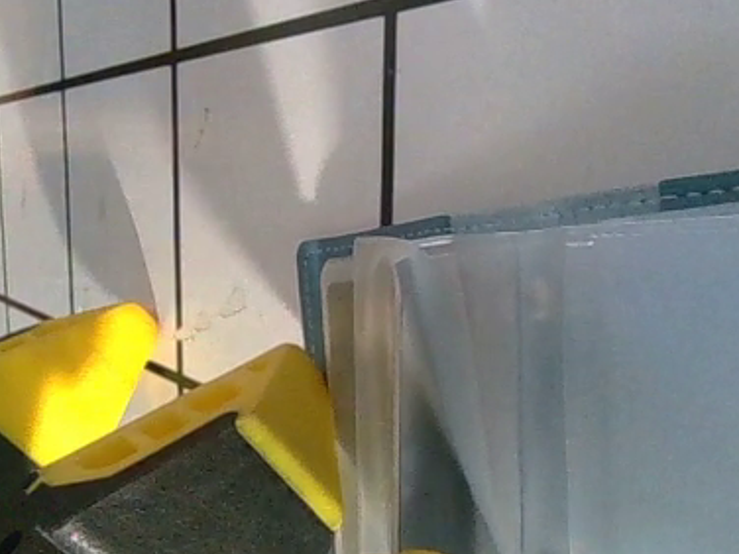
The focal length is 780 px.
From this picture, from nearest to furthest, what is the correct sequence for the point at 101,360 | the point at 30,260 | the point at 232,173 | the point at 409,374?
the point at 409,374 < the point at 232,173 < the point at 101,360 < the point at 30,260

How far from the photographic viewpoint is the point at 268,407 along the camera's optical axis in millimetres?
150

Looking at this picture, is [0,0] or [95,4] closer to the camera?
[95,4]

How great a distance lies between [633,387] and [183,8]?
0.584ft

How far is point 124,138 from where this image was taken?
0.270 metres

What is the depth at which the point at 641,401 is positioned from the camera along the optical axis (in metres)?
0.110

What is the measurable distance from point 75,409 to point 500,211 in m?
0.164

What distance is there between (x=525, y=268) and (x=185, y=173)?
0.141 meters

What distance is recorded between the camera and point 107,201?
28.7cm

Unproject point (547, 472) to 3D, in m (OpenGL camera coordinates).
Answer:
(0.028, -0.031, -0.123)

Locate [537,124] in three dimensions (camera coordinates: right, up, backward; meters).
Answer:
(0.029, 0.026, -0.134)

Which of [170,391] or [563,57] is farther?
[170,391]

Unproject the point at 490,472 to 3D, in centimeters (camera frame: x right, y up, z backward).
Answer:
(2.1, -3.3, -13.1)

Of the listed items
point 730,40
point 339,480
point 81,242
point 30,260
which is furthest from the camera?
point 30,260

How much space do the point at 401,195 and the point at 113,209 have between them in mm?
157

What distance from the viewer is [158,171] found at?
25.1 centimetres

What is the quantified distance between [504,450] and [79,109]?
237 mm

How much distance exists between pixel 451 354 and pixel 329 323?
0.139 feet

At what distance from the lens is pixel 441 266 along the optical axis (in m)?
0.134

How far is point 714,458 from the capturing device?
0.103 metres

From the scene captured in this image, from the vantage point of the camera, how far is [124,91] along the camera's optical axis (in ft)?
0.876

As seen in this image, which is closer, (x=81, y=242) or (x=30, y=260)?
(x=81, y=242)

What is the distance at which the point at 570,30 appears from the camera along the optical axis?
0.419 ft
